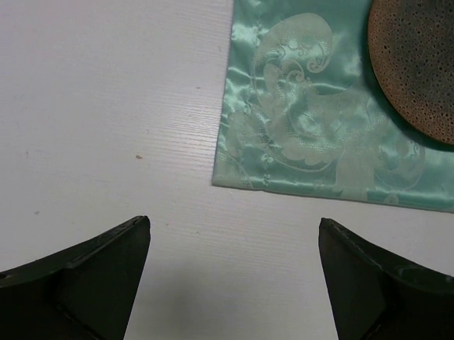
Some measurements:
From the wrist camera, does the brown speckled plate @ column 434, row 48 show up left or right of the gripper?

Right

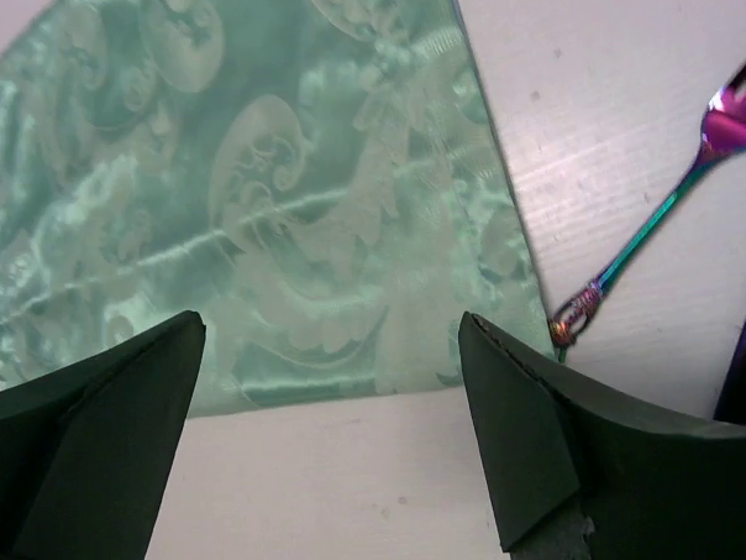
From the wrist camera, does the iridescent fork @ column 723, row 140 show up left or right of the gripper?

Right

